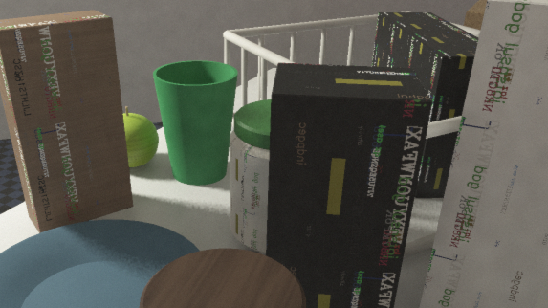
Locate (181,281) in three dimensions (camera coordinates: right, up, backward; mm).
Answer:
(-47, -64, -258)

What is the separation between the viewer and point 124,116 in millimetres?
566

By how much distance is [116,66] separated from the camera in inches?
17.61

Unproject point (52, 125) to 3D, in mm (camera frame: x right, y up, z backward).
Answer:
(-184, 23, -430)

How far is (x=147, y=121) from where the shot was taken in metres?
0.57

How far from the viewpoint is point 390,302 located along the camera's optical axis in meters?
0.36

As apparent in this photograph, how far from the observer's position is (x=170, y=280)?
0.26 metres

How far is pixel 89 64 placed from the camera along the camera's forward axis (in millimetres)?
432

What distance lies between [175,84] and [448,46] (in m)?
0.26

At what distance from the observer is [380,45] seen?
652 mm

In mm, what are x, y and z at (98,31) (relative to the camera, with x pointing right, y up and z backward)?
(-142, 99, -428)

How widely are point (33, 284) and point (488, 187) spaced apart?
0.33m

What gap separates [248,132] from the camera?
1.333ft

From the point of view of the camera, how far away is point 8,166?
2.37 m
